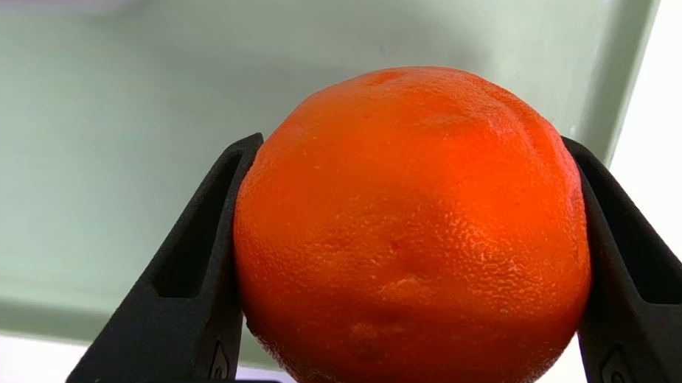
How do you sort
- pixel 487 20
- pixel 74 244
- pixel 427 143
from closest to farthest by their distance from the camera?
pixel 427 143 < pixel 487 20 < pixel 74 244

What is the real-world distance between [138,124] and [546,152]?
0.14 metres

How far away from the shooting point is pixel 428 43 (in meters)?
0.16

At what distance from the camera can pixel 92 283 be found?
0.19 meters

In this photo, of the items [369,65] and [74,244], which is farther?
[74,244]

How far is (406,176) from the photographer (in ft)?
0.24

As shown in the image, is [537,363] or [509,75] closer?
[537,363]

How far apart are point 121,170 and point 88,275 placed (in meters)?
0.05

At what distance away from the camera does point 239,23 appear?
16.0 centimetres

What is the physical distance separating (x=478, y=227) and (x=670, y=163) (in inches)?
5.54

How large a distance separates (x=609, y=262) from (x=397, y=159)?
4.2 cm

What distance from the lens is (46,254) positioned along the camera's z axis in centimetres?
19.1

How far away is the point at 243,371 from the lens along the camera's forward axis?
0.20m

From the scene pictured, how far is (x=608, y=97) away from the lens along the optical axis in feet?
0.52

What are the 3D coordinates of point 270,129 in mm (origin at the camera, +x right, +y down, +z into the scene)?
(-25, -22, 171)

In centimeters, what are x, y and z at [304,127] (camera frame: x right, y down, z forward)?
(-0.6, -1.2, 8.7)

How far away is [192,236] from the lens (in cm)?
9.2

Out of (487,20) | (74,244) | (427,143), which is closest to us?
(427,143)

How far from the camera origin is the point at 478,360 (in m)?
0.07

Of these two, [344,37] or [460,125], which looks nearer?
[460,125]

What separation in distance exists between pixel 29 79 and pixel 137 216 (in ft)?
0.20

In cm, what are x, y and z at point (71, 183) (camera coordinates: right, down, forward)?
(-10.0, -0.3, 18.1)

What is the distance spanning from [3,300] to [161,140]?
98mm
